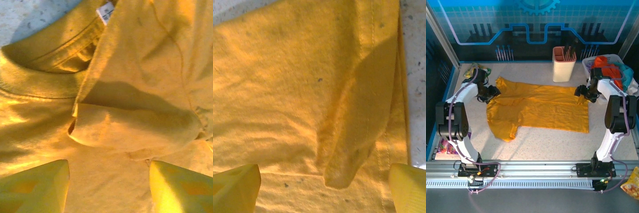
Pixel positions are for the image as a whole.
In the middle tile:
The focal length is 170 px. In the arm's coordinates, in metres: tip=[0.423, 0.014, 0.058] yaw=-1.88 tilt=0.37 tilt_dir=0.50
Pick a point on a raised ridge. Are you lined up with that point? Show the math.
Raised ridge: pixel (356, 133)
Where the gripper would land: (336, 146)
Offset right in the picture ~ 0.014 m
Offset up in the picture ~ 0.011 m
Picture right, in the arm's axes = (cos(yaw), sin(yaw)) = (cos(-1.88), sin(-1.88)) = (-0.304, -0.953)
Picture up, in the arm's axes = (-sin(yaw), cos(yaw)) = (0.953, -0.304)
Move = offset right * picture right + offset up * picture up = 0.014 * (-0.304, -0.953) + 0.011 * (0.953, -0.304) = (0.006, -0.017) m
Target = tip + move = (0.423, 0.014) + (0.006, -0.017) = (0.429, -0.003) m
Length of the move = sqrt(0.006**2 + (-0.017)**2) = 0.018 m
Lined up (within 0.02 m)? 0.018 < 0.02, so yes
